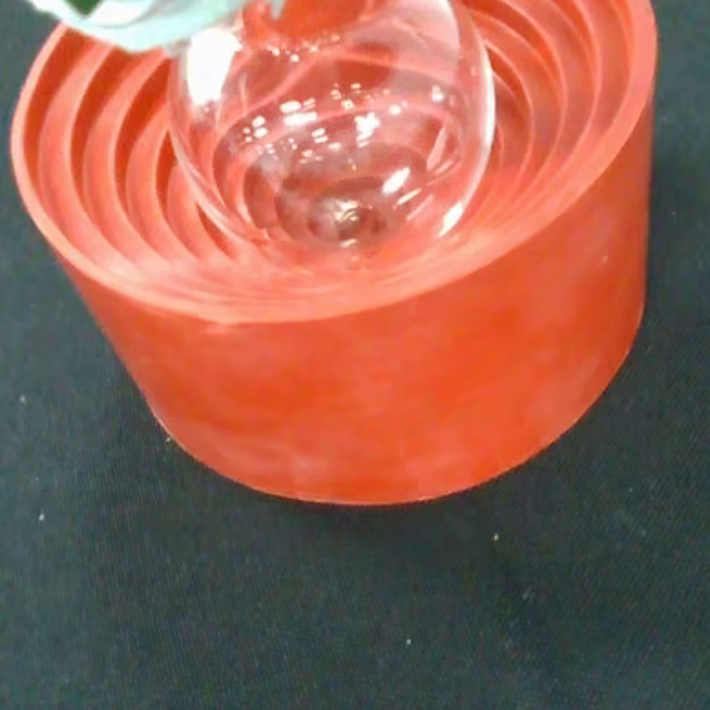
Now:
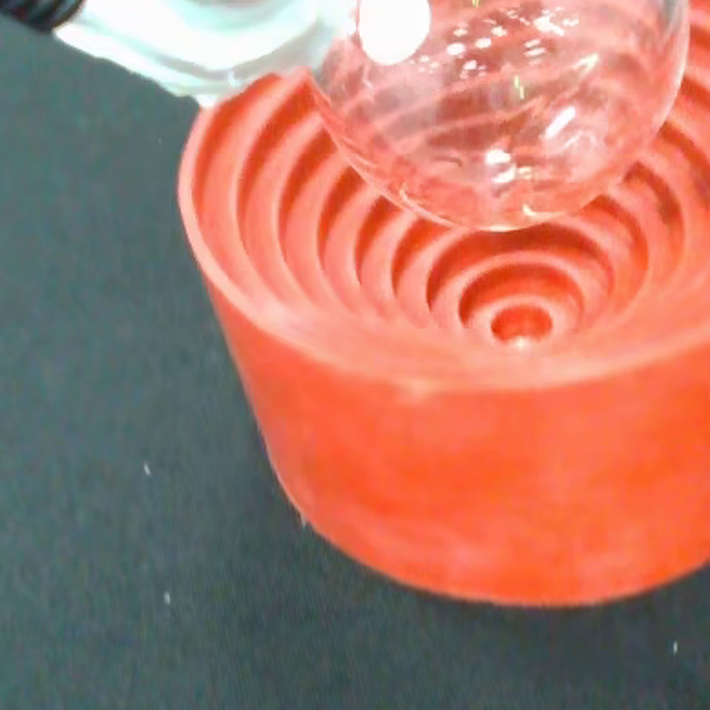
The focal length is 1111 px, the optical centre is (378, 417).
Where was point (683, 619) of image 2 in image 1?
[505, 512]
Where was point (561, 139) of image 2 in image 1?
moved
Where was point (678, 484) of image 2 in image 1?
[483, 391]
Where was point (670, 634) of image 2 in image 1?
[492, 524]
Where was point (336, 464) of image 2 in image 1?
[176, 388]
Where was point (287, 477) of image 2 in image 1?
[147, 400]
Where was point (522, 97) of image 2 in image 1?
moved
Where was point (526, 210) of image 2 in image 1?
moved
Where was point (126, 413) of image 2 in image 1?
[3, 345]
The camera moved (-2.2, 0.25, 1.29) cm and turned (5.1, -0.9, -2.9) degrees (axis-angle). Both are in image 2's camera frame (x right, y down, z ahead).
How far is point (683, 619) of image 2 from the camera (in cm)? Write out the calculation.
Same point in image 1: (505, 512)
Lens distortion: small
Corrected for the turn = (505, 512) rotated by (-5.1, 0.9, 2.9) degrees = (517, 620)
Shift in x = 517 - 683 = -166 px
Pixels from centre = 517 - 378 = 139 px
Depth = (focal length × move right - pixels from centre × move ahead) / shift = (1111 × (-2.2) - 139 × 1.29) / (-166) = (-2444.2 - 179.31) / (-166) = -2623.51 / (-166) = 15.8 cm
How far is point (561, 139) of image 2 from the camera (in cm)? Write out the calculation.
Same point in image 1: it moved, so can't triangulate
Depth by eye ≈ 14.4 cm
